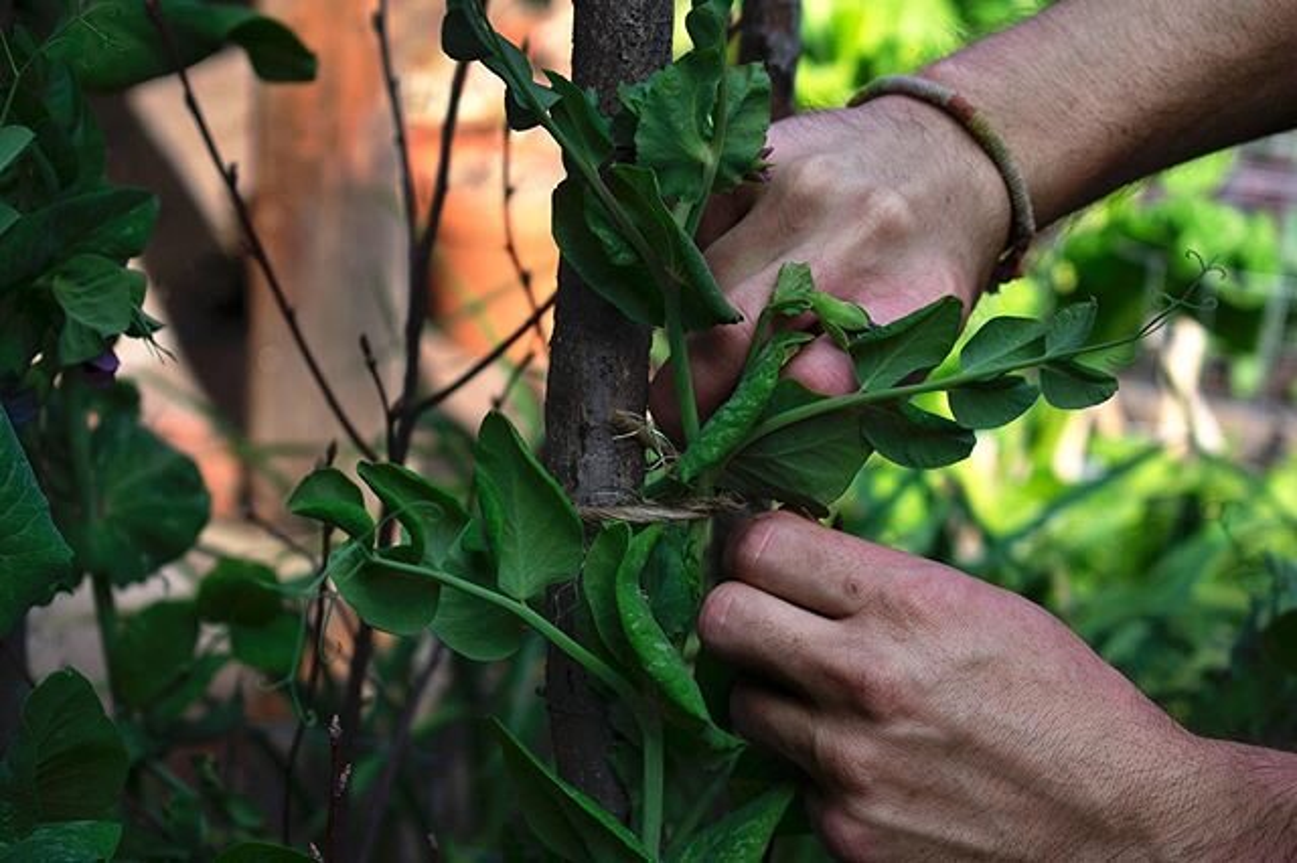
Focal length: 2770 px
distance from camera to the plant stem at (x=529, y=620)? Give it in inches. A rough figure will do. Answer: 25
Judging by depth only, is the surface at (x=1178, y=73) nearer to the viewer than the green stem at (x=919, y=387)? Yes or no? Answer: No.
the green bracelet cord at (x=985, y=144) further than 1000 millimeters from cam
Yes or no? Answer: No.
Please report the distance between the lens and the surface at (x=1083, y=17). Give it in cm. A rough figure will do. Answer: 79
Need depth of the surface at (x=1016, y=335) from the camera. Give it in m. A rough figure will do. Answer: 0.65
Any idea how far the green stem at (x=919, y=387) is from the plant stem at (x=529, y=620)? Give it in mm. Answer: 105
